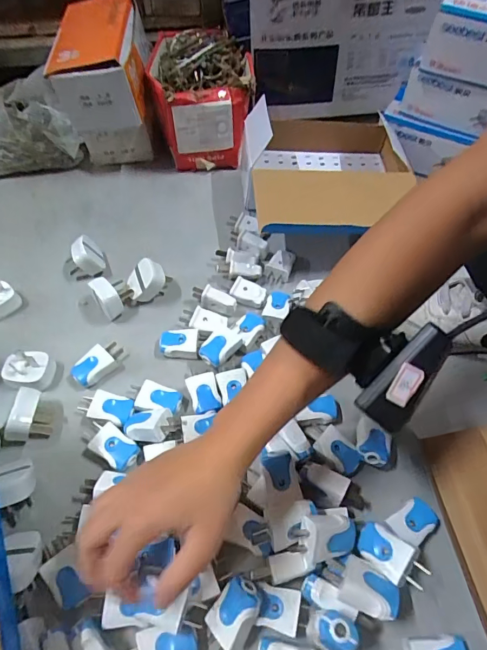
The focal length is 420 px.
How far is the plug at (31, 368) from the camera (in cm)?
45.6
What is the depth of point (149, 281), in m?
0.508
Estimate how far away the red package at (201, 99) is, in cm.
66.3
